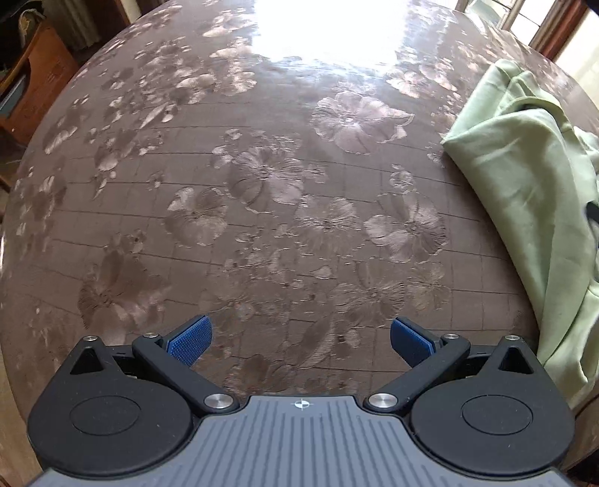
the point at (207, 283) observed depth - 20 centimetres.
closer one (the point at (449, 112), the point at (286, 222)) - The point at (286, 222).
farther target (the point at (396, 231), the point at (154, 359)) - The point at (396, 231).
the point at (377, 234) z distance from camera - 22 centimetres.
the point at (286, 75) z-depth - 27 centimetres.
